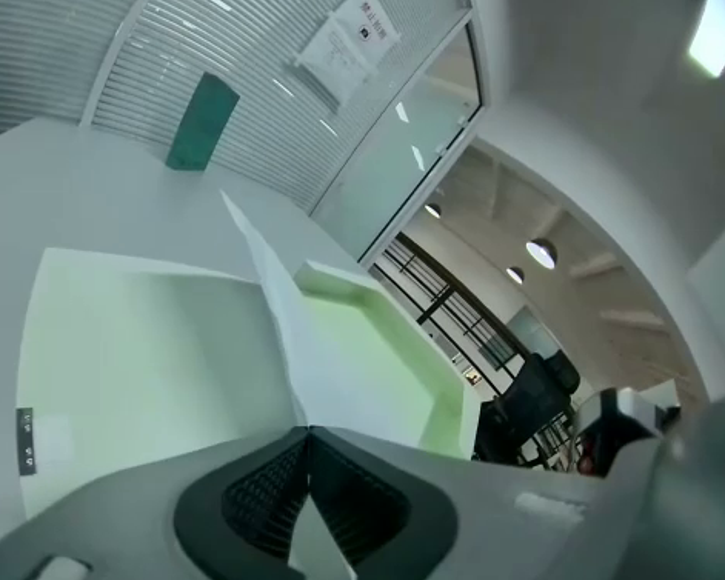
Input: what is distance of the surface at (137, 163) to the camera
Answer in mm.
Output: 355
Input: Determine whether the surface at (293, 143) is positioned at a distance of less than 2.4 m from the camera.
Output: yes
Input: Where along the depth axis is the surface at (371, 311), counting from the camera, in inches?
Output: 19.5
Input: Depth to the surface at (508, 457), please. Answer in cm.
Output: 131.5
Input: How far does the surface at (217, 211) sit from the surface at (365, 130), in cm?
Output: 110.0
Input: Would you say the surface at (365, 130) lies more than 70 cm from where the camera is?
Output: yes
